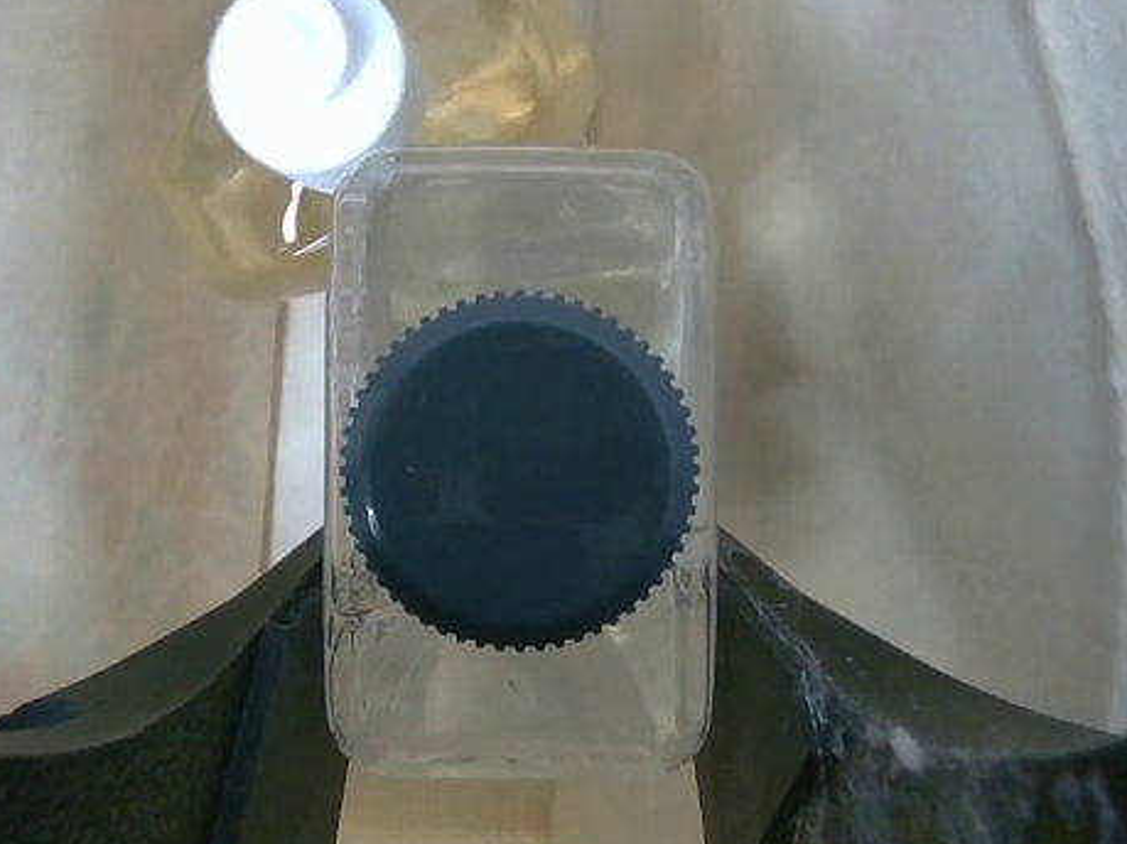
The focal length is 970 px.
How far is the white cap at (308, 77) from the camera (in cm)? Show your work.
Real span ≈ 3.0 cm
Opposite edges: (228, 129), (393, 23)
Apparent span = √((393 − 228)² + (129 − 23)²) = 196 px
Depth = focal length × real span / apparent span = 970 × 3.0 / 196 = 14.8 cm
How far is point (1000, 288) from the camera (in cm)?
10.7
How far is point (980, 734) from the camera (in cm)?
6.7
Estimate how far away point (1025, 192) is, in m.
0.101
